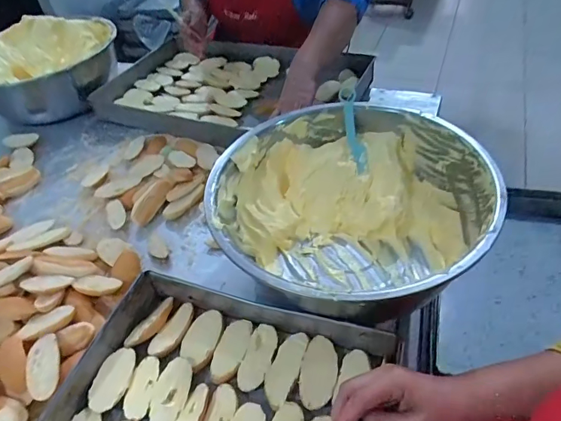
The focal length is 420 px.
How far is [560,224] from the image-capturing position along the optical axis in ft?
4.003

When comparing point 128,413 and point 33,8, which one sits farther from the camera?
point 33,8

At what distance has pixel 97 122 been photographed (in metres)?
1.016

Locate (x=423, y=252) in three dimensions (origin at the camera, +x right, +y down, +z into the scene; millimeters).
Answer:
(219, 64, 646)

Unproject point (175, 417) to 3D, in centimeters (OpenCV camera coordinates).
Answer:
(-12.4, 24.5, 50.0)

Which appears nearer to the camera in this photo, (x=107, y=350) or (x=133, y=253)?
(x=107, y=350)

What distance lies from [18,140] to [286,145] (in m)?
0.685

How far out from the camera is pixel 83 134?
101.0cm

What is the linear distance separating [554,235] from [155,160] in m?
1.100

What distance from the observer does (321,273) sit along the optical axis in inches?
25.31

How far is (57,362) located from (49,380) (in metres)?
0.023

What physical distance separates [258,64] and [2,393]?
89.5 cm

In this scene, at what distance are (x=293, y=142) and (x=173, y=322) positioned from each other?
1.149 feet

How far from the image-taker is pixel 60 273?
0.643m

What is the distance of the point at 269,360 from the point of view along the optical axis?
1.746 ft

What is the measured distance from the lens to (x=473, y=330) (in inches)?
38.15

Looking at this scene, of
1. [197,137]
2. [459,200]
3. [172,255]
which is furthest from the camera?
[197,137]

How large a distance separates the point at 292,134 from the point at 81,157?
1.718ft

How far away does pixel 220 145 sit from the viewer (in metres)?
0.917

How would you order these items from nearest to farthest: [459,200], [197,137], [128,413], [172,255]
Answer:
1. [128,413]
2. [459,200]
3. [172,255]
4. [197,137]

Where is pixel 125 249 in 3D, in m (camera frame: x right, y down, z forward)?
(-0.257, 0.064, 0.700)

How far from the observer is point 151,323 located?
0.578 meters

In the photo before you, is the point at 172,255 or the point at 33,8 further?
the point at 33,8
